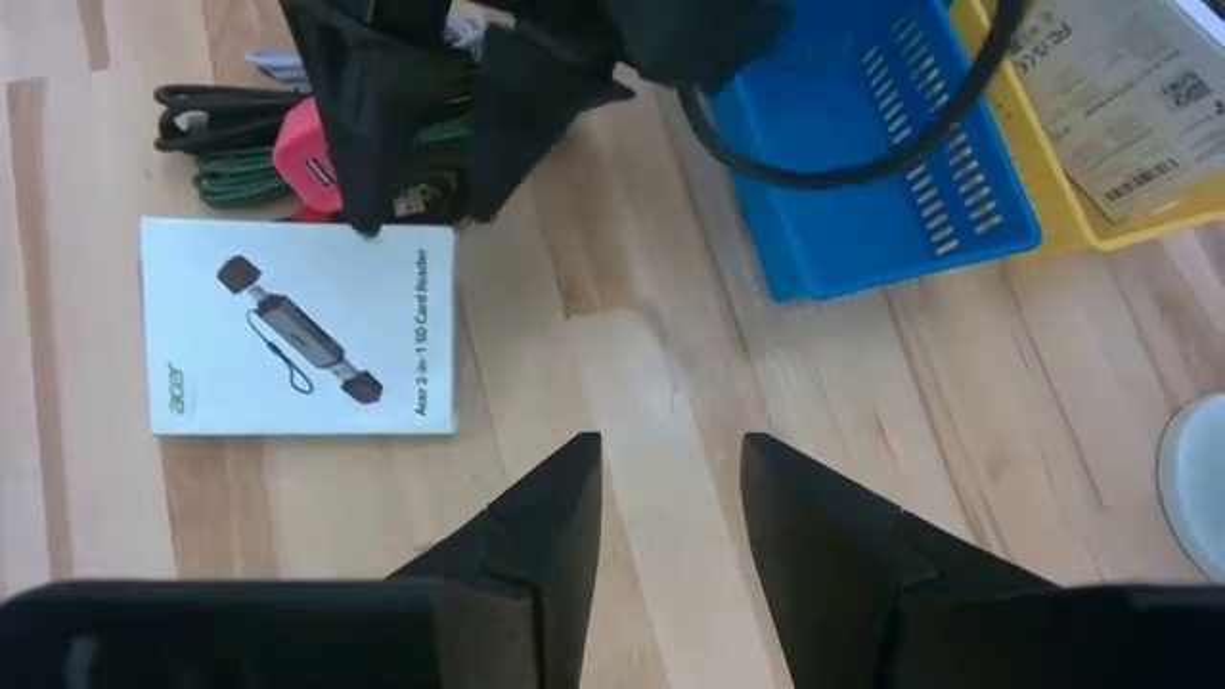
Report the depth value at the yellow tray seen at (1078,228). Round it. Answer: 0.27 meters
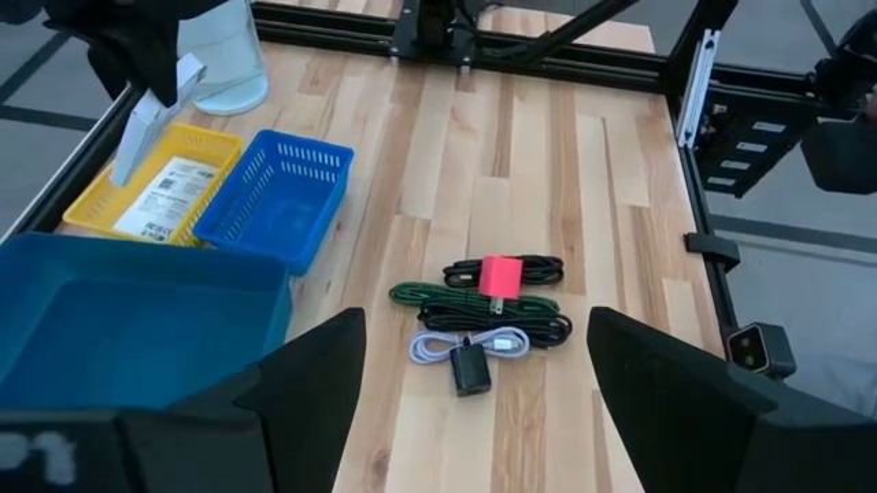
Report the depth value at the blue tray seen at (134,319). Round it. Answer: 0.43 meters
